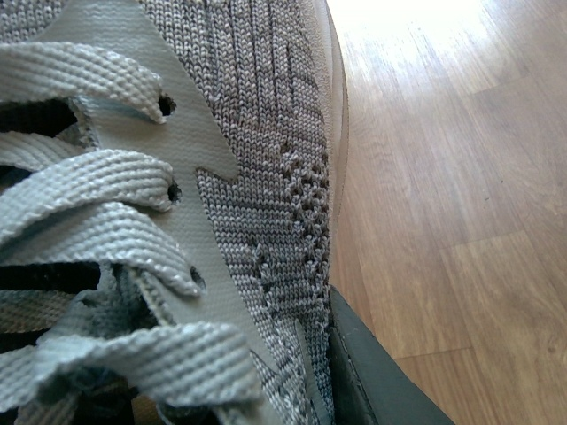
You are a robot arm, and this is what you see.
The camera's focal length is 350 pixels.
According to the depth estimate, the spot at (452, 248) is forty-seven centimetres from the camera.
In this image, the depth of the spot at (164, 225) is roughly six centimetres.
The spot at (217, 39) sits eight centimetres from the camera.
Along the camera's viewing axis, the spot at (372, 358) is seven centimetres out.
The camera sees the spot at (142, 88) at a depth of six centimetres.
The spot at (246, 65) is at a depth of eight centimetres.
